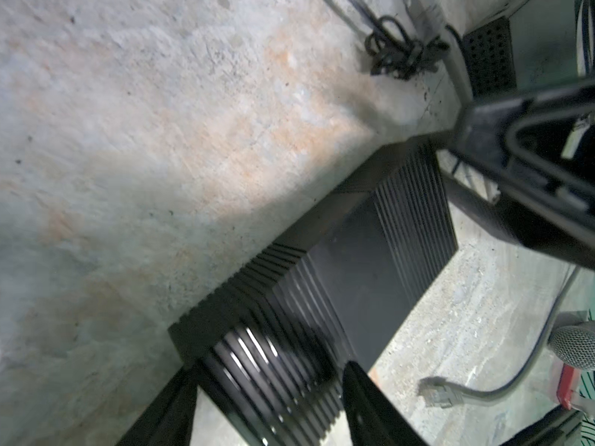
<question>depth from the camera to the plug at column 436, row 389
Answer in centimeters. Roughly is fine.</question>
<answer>19</answer>
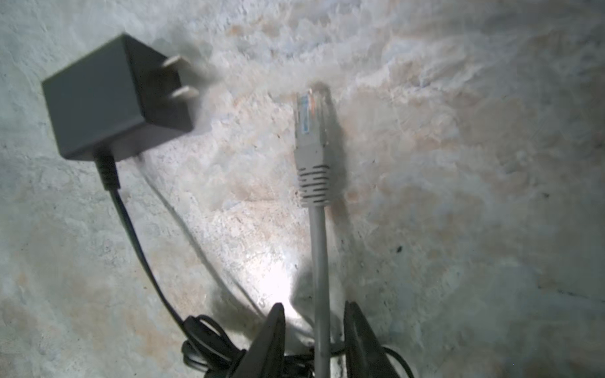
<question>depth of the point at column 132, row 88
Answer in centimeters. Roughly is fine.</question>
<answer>9</answer>
